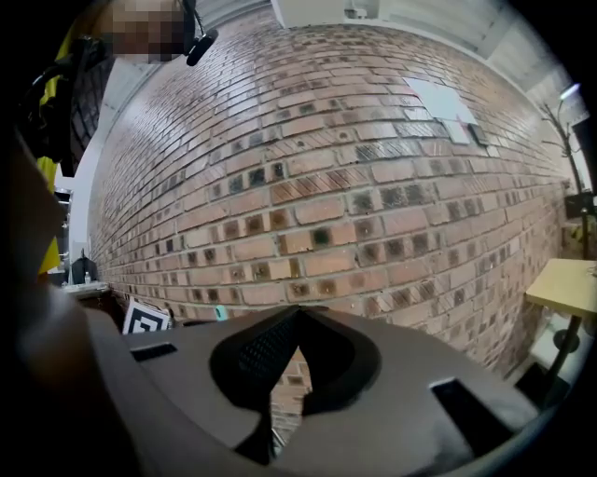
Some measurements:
What's the distance from my viewpoint to the spot at [369, 209]?
(A) 1168 mm
(B) 587 mm
(C) 295 mm
(D) 2323 mm
-> (C)
Which is nearer in depth, the spot at [245, 152] or the spot at [349, 182]?
(A) the spot at [349, 182]
(B) the spot at [245, 152]
-> (A)
Can you tell how far the spot at [260, 288] is from the camera?
(A) 334 mm
(B) 185 mm
-> (A)
What distance separates the spot at [401, 121] from the camera?
(A) 279 mm
(B) 578 mm
-> (A)
Depth reading at the spot at [371, 271]?
(A) 118 mm
(B) 292 mm
(C) 186 mm
(D) 75 mm
-> (B)
